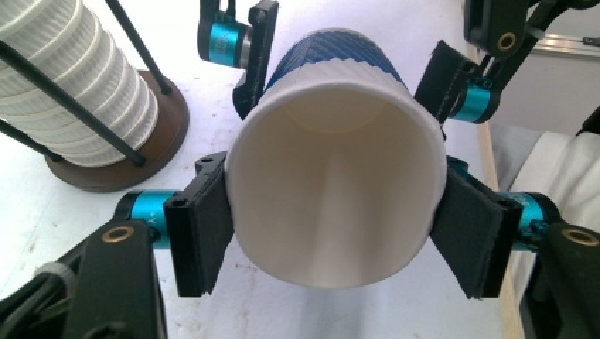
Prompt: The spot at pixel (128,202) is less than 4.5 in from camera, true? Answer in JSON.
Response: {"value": true}

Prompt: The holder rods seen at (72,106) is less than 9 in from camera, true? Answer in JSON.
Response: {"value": true}

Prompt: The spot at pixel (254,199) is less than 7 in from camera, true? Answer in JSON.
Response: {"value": true}

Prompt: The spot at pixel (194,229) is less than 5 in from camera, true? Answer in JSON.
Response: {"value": true}

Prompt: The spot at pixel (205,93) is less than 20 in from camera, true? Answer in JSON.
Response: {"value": true}

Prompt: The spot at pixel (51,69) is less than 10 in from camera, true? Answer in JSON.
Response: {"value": true}

